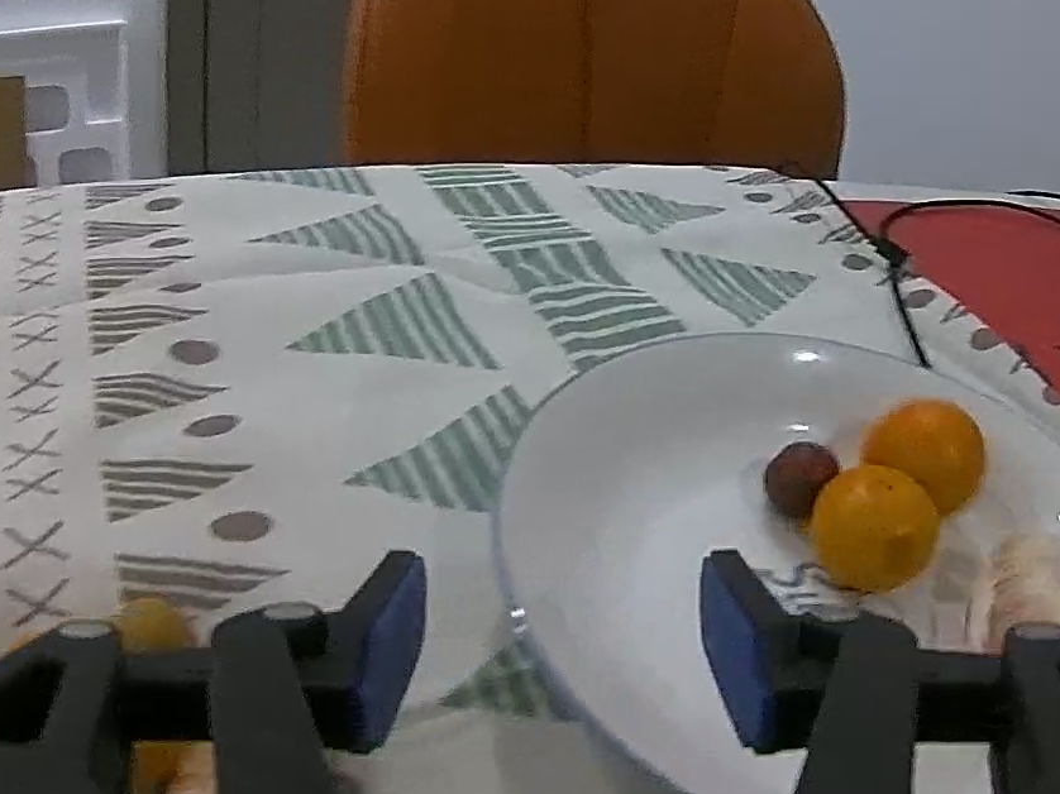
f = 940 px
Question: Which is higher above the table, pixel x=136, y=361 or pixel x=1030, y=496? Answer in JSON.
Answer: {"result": "pixel x=1030, y=496"}

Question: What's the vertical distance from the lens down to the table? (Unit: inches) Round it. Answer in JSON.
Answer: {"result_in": 8}

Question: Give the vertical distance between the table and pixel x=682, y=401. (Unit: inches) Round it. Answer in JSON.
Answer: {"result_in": 1}

